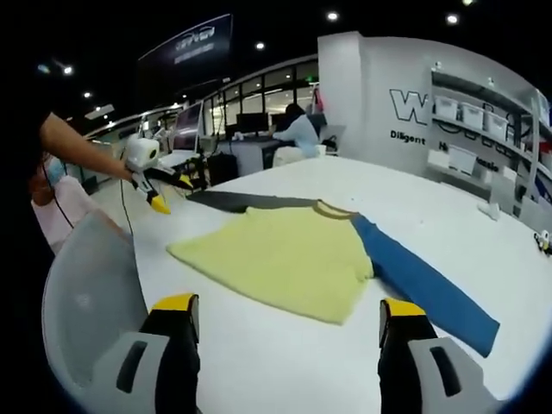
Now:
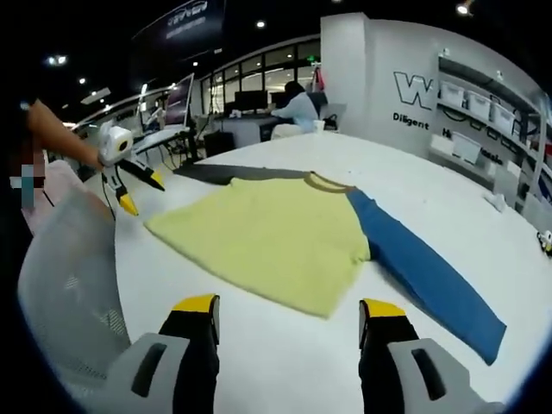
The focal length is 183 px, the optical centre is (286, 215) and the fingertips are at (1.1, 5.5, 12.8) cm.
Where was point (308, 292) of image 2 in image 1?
[324, 305]
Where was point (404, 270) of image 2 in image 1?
[404, 285]
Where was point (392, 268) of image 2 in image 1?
[393, 284]
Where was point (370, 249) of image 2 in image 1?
[373, 268]
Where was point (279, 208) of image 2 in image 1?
[293, 235]
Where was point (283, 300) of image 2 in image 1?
[303, 312]
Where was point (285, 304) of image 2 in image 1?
[305, 315]
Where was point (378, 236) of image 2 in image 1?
[380, 257]
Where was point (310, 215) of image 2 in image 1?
[321, 240]
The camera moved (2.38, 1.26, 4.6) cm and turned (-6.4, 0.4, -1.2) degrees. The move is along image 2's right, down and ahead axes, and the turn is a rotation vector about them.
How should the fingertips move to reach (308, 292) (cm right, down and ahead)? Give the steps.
In image 1: (324, 305)
Lens distortion: too large to triangulate
Depth: about 19.6 cm
Right of the camera: about 2.6 cm
Down from the camera: about 8.9 cm
Offset = (right, down, depth) - fingertips = (2.6, 8.9, 19.6) - (1.1, 5.5, 12.8) = (1.5, 3.4, 6.8) cm
Between the fingers? no
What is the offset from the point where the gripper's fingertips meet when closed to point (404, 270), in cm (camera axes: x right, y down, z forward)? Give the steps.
In image 1: (404, 285)
Lens distortion: too large to triangulate
Depth: about 20.6 cm
Right of the camera: about 16.2 cm
Down from the camera: about 7.5 cm
Offset = (right, down, depth) - fingertips = (16.2, 7.5, 20.6) - (1.1, 5.5, 12.8) = (15.1, 2.0, 7.8) cm
Between the fingers? no
